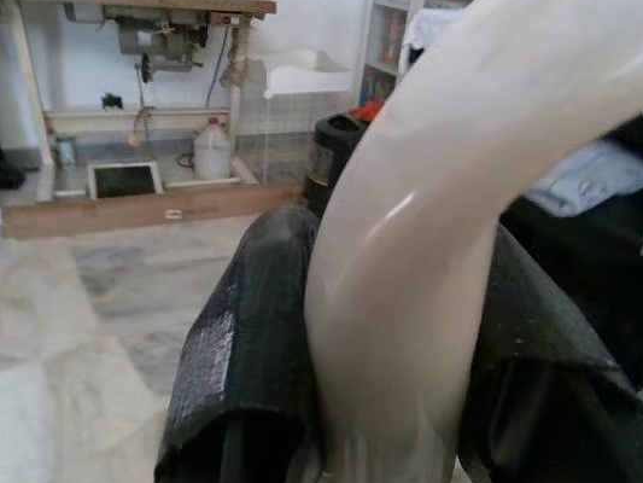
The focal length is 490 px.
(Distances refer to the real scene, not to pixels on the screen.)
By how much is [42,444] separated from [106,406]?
0.124 metres

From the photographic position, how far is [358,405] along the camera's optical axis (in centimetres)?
6.1

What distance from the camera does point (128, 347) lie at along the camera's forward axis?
111.6 cm

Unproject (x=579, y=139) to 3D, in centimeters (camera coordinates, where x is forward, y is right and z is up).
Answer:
(6.1, 3.2, 1.3)

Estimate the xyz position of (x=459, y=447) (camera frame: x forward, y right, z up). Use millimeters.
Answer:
(68, 19, -28)

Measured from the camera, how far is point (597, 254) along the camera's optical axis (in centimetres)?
91.6

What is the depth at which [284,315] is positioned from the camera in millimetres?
61

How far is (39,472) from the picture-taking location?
0.857 m

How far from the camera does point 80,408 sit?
96.7 centimetres

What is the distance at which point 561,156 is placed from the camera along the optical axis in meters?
0.063

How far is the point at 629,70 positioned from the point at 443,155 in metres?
0.021

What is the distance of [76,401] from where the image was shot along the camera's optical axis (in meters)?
0.979

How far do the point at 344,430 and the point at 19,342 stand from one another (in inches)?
49.41

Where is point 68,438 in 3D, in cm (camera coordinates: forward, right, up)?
(91.1, -47.4, -36.9)

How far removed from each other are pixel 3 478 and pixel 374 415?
1034 mm

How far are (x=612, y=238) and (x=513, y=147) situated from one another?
3.164 ft

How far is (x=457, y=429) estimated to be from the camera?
6.6 centimetres

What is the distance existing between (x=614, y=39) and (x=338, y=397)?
0.168ft
